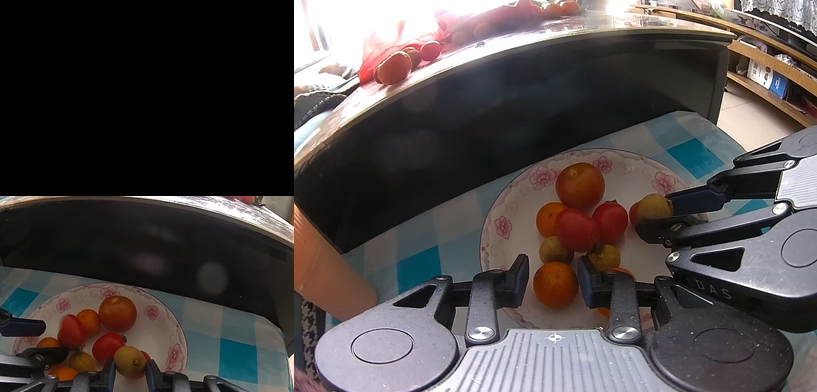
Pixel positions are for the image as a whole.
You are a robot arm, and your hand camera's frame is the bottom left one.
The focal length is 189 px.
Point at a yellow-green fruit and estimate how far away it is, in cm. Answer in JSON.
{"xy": [129, 361], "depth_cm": 13.3}
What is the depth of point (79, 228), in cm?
22.4
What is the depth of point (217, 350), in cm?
21.1
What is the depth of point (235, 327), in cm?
23.0
